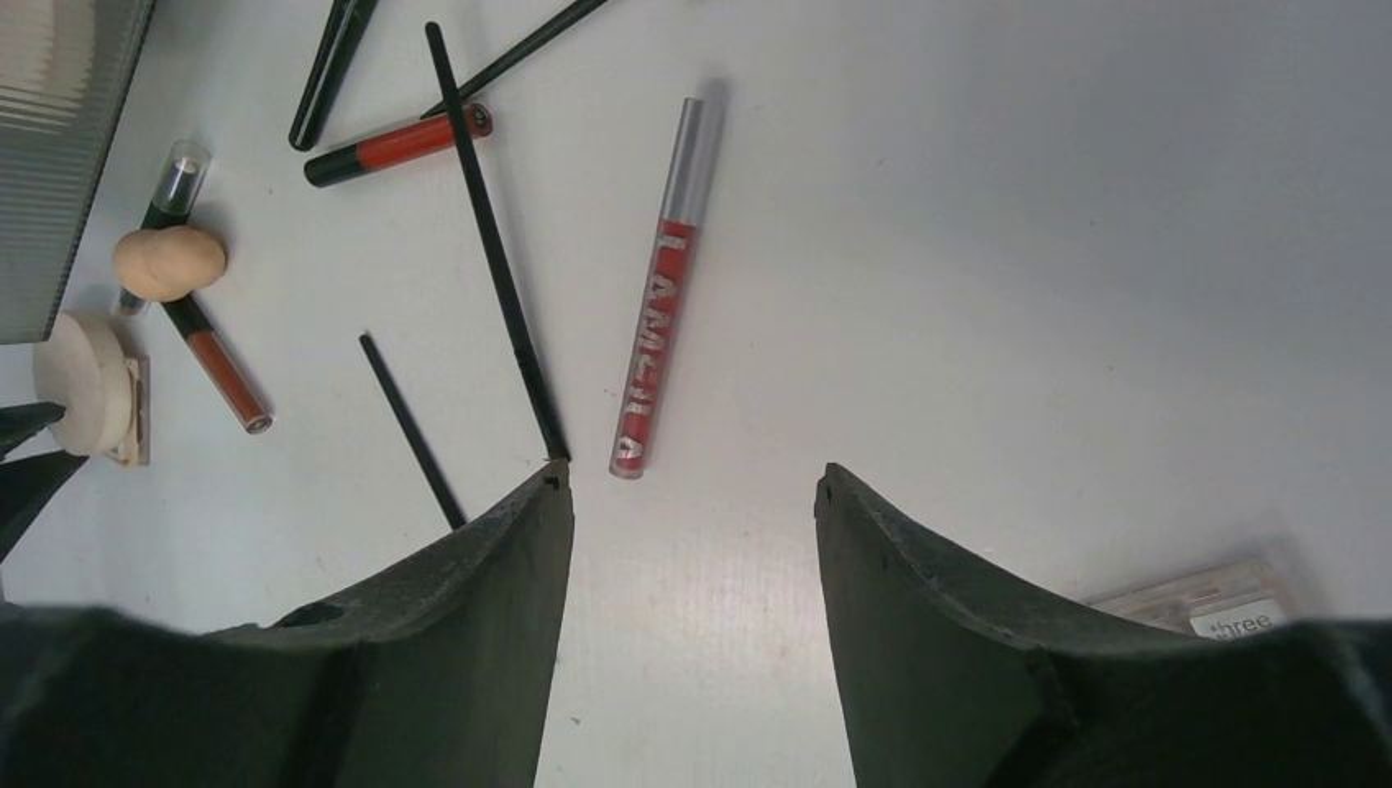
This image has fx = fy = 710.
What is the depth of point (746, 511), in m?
0.248
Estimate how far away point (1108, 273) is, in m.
0.188
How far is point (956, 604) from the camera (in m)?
0.078
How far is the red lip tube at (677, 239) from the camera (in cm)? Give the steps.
Actual span ≈ 13.3 cm
Opposite edges: (626, 479), (707, 100)
Span in pixels = √((707 - 626)² + (479 - 100)²) = 388 px
Depth = focal length · actual span / span in pixels = 710 · 13.3 / 388 = 24.3 cm
